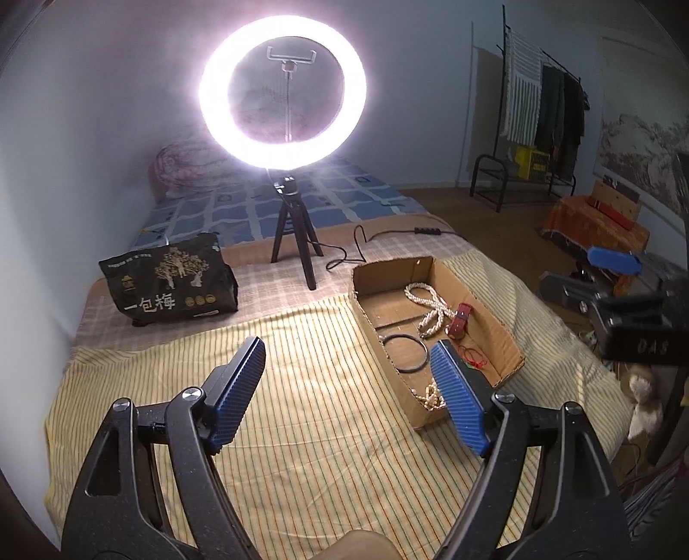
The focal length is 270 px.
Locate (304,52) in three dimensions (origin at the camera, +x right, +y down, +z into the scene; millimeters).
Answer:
(-60, -323, 290)

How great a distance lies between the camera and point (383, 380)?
33.0 cm

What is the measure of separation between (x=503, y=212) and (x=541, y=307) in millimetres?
1628

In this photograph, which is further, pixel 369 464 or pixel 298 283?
pixel 298 283

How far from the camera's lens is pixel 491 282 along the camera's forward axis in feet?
1.613

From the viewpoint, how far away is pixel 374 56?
4.343ft

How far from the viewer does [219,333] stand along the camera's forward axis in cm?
38.6

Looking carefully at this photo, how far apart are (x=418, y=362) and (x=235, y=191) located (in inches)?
37.95

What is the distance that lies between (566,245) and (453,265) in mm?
1418

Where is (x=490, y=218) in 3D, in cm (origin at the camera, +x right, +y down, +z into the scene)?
(101.1, -37.0, 162.8)

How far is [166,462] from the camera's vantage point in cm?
20.3

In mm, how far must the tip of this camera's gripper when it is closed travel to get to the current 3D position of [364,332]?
275

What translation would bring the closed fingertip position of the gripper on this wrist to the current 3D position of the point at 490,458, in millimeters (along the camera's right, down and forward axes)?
(40, 17, -79)

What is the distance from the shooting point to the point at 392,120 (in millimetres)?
1659

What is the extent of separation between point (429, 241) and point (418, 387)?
0.412 metres

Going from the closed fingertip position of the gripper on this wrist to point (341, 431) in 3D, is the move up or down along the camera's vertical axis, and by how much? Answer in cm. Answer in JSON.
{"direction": "down", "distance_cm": 15.2}

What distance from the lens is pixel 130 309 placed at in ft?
1.170

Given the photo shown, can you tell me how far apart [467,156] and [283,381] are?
2348 millimetres

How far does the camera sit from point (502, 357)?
318mm

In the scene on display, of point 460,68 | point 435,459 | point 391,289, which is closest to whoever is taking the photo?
point 435,459

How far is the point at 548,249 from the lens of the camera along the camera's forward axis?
4.355ft

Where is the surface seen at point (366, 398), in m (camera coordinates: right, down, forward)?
(0.027, 0.160, 0.308)

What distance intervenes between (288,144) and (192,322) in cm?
33.9

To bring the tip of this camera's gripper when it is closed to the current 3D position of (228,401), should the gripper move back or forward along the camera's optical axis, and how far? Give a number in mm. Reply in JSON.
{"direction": "back", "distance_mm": 53}

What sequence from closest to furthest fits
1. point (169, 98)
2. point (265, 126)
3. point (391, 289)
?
point (265, 126) < point (391, 289) < point (169, 98)

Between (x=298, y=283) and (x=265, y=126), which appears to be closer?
(x=265, y=126)

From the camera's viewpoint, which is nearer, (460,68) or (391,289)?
(391,289)
